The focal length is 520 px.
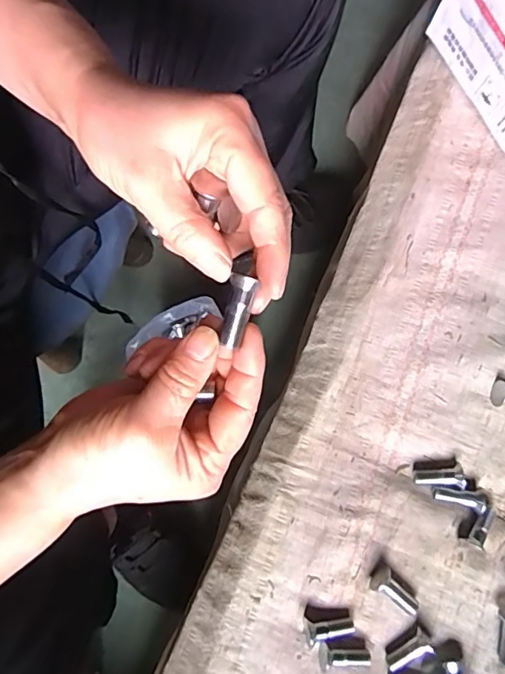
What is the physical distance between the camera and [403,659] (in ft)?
1.190

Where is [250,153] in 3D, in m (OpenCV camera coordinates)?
(-0.001, -0.076, 0.214)

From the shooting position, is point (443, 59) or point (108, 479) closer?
point (108, 479)

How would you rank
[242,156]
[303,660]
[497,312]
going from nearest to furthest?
[242,156], [303,660], [497,312]

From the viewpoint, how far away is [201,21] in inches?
14.10

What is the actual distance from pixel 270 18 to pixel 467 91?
0.580ft

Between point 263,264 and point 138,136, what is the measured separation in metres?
0.074

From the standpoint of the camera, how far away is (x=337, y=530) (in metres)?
0.379

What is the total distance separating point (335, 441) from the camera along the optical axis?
15.43 inches

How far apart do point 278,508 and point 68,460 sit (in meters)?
0.202

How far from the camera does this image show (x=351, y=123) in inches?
27.42

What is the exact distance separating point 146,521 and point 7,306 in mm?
302

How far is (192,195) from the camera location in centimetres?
22.4

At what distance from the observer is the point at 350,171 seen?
735 mm

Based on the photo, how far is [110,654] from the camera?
646mm

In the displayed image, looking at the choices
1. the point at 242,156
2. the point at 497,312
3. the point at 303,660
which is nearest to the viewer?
the point at 242,156

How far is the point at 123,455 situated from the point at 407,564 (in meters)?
0.259

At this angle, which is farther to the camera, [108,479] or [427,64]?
[427,64]

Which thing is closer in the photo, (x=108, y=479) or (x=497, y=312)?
(x=108, y=479)

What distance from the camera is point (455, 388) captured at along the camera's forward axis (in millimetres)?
397

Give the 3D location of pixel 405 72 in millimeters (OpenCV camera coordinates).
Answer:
(165, -286, 557)

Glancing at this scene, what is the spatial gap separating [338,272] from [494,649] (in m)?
0.302

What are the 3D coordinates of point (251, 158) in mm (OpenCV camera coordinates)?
(0, -74, 215)
